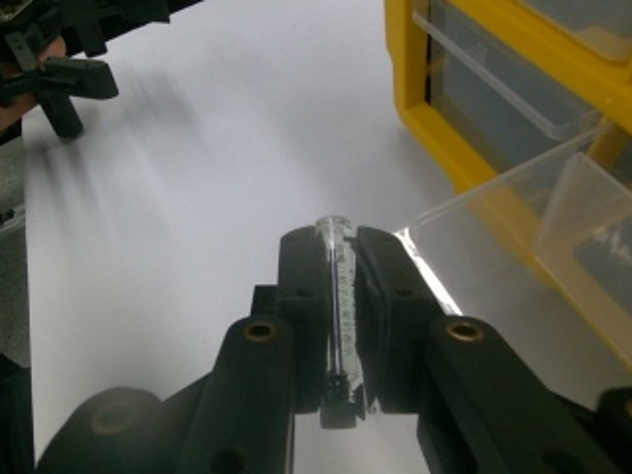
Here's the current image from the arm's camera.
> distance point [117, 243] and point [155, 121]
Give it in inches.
4.8 in
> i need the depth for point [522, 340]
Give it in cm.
21.7 cm
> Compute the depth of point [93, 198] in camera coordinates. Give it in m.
0.327 m
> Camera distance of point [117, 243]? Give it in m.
0.299 m
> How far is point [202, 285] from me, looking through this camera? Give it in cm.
26.8 cm
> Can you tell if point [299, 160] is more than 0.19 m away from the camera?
yes
